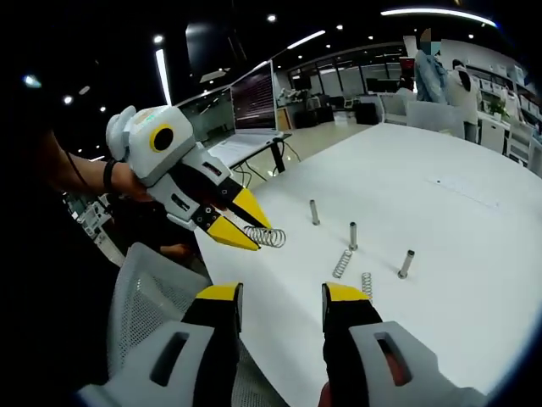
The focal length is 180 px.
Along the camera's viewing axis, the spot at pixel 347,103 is 436.6 cm out.
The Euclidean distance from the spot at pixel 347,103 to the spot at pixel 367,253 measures 548.4 cm.
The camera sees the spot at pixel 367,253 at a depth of 28.0 cm.
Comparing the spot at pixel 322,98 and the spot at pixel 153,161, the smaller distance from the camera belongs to the spot at pixel 153,161.
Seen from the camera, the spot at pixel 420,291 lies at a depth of 18.3 cm.
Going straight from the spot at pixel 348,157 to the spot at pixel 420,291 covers 53.9 cm.
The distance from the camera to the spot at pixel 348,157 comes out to 61.8 cm.
